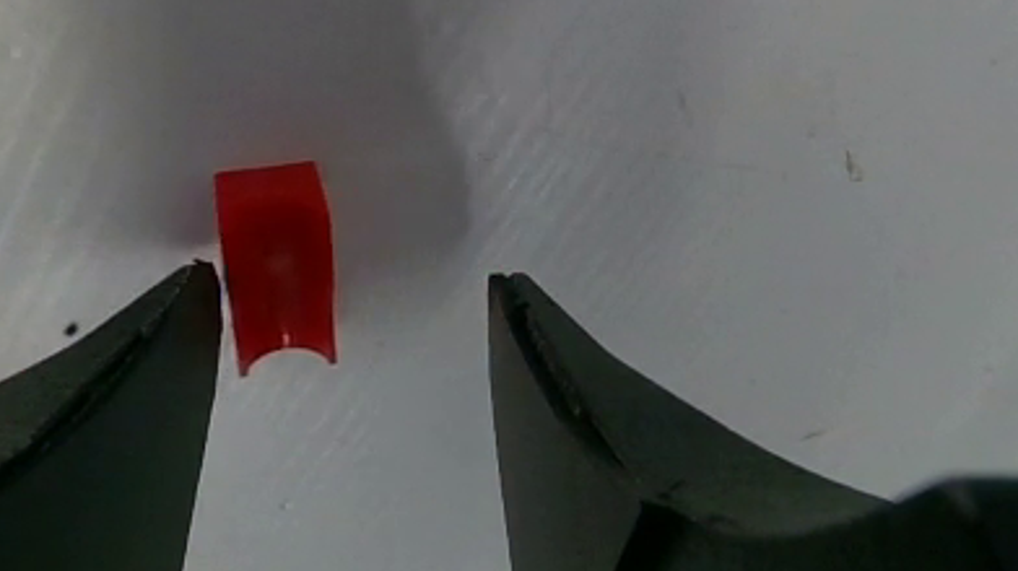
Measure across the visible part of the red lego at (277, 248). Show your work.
True size ≈ 2.9 cm
Edges: (267, 168), (290, 348)
Size in pixels = √((290 - 267)² + (348 - 168)²) = 181 px
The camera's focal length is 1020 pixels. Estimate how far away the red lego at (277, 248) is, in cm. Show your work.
Depth = focal length · true size / size in pixels = 1020 · 2.9 / 181 = 16.3 cm
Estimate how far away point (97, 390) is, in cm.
9.5
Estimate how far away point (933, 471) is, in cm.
21.1
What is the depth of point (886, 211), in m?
0.182
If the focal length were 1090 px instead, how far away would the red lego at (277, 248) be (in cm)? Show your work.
Depth = focal length · true size / size in pixels = 1090 · 2.9 / 181 = 17.5 cm
